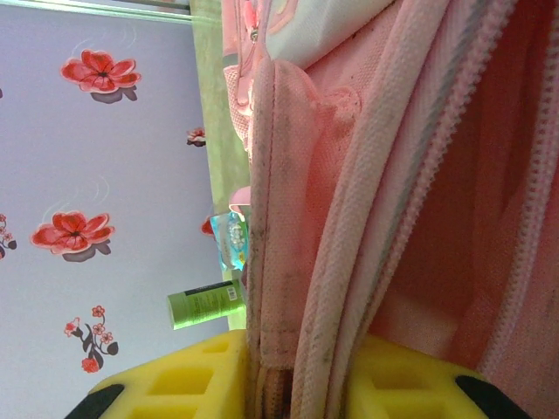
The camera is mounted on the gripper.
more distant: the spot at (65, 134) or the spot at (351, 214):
The spot at (65, 134)
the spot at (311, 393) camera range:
2.6 inches
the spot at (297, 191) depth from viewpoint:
3.0 inches
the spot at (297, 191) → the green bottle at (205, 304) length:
17.8 inches
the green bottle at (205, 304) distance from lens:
19.3 inches
